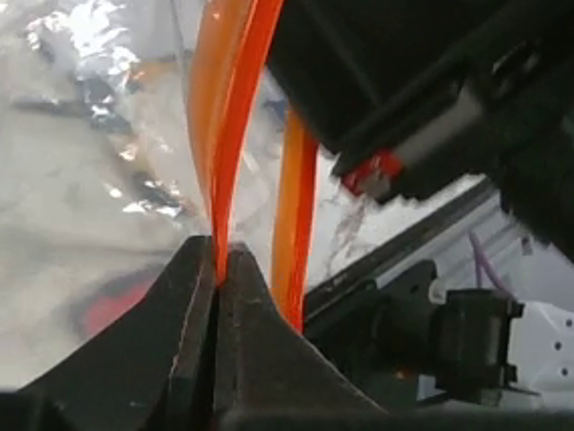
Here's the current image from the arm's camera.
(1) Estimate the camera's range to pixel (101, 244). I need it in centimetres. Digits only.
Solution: 49.0
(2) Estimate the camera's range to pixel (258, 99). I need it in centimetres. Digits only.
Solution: 58.0
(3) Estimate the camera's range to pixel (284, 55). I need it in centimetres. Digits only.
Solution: 23.6
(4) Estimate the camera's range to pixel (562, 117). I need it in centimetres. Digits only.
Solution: 19.6
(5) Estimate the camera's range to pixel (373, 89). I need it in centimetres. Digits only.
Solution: 22.3
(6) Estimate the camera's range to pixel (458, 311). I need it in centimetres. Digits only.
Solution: 64.3
